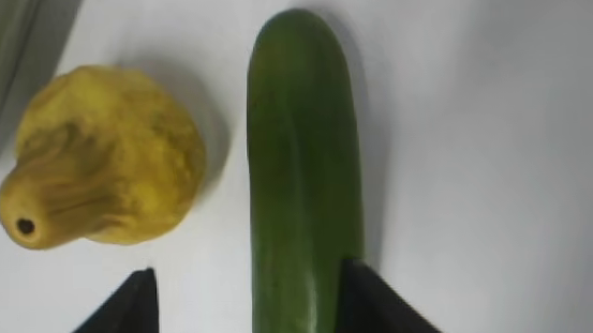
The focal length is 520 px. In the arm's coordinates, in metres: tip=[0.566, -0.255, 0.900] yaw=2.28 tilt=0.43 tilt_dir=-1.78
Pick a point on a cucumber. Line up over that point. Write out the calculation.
Cucumber: at (302, 229)
Where the gripper would land: (293, 245)
Error right in the image ≈ 0.003 m
Error up in the image ≈ 0.005 m
Image right, in the arm's axes = (cos(yaw), sin(yaw)) = (cos(2.28), sin(2.28)) = (-0.651, 0.759)
Image up, in the arm's axes = (-sin(yaw), cos(yaw)) = (-0.759, -0.651)
Move = error right * image right + error up * image up = 0.003 * (-0.651, 0.759) + 0.005 * (-0.759, -0.651) = (-0.006, -0.001) m
Target = tip + move = (0.566, -0.255) + (-0.006, -0.001) = (0.560, -0.256) m
Length of the move = sqrt((-0.006)^2 + (-0.001)^2) = 0.006 m
Lined up already (within 0.02 m)? 0.006 < 0.02, so yes
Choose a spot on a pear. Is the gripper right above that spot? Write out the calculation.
Pear: at (105, 159)
Where the gripper would land: (293, 245)
Error right in the image ≈ -0.061 m
Error up in the image ≈ 0.030 m
Image right, in the arm's axes = (cos(yaw), sin(yaw)) = (cos(2.28), sin(2.28)) = (-0.651, 0.759)
Image up, in the arm's axes = (-sin(yaw), cos(yaw)) = (-0.759, -0.651)
Move = error right * image right + error up * image up = -0.061 * (-0.651, 0.759) + 0.030 * (-0.759, -0.651) = (0.017, -0.066) m
Target = tip + move = (0.566, -0.255) + (0.017, -0.066) = (0.583, -0.321) m
Length of the move = sqrt(0.017^2 + (-0.066)^2) = 0.068 m
Lined up (within 0.02 m)? 0.068 >= 0.02, so no
